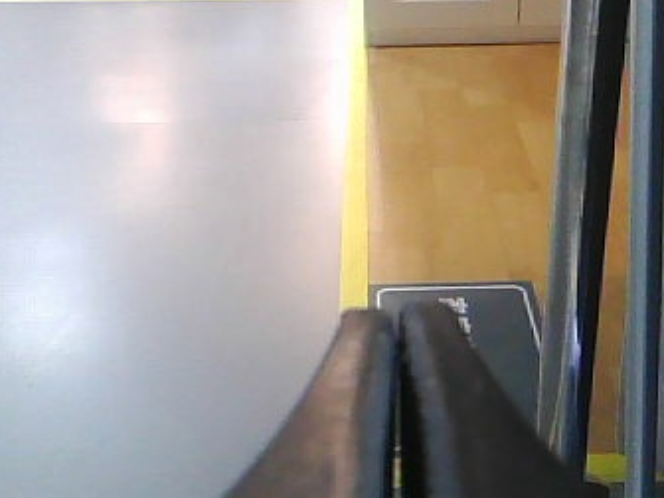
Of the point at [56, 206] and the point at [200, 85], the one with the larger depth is the point at [200, 85].
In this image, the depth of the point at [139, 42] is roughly 294cm.
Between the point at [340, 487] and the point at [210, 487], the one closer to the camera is the point at [340, 487].
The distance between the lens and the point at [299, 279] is 179cm.
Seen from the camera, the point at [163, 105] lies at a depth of 250cm.
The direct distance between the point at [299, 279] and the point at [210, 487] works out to 48cm.
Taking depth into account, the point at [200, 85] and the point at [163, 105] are 14cm apart.
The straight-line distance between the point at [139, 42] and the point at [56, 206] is 101cm.
